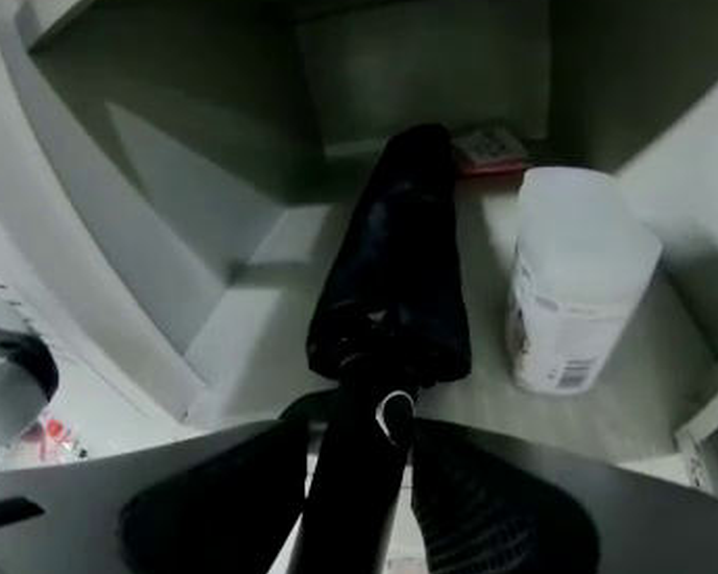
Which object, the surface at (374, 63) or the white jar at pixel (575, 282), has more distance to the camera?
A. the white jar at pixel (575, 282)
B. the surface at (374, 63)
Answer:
B
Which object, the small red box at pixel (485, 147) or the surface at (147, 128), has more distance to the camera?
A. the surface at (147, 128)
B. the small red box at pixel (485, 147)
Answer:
B
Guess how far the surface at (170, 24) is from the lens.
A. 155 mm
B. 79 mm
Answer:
A
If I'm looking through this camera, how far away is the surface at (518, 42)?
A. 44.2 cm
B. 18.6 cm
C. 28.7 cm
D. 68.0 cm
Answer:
C
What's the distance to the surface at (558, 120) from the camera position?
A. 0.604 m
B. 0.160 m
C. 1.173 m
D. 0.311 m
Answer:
D
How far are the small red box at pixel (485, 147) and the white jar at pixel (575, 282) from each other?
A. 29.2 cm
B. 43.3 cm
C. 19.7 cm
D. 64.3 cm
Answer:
A
